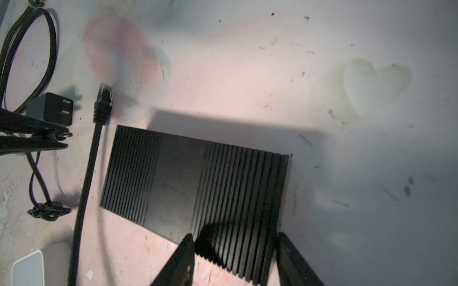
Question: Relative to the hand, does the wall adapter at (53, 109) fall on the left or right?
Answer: left

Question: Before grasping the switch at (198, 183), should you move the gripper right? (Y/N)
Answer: N

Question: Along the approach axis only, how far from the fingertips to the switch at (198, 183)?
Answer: 19 mm

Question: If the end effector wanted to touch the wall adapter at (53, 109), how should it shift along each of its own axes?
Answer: left 219 mm / up 40 mm / forward 140 mm

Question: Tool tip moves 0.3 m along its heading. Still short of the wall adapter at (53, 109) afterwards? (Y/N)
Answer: N

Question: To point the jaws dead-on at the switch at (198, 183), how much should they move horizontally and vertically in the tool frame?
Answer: left 20 mm / up 25 mm

